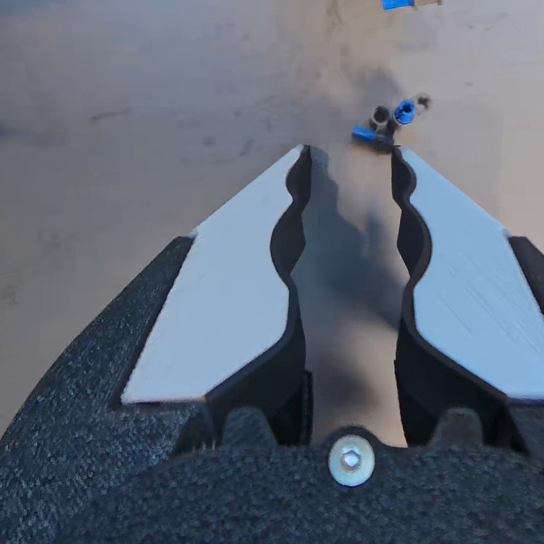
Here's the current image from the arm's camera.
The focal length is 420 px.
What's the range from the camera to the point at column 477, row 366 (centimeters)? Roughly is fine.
Depth: 7cm.

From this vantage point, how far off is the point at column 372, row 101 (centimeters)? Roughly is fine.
Approximately 15cm.

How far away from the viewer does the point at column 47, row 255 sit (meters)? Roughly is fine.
0.17m.

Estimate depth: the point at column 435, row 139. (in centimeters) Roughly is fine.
14cm.

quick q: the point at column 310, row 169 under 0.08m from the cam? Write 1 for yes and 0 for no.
0

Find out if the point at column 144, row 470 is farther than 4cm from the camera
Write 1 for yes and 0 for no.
1

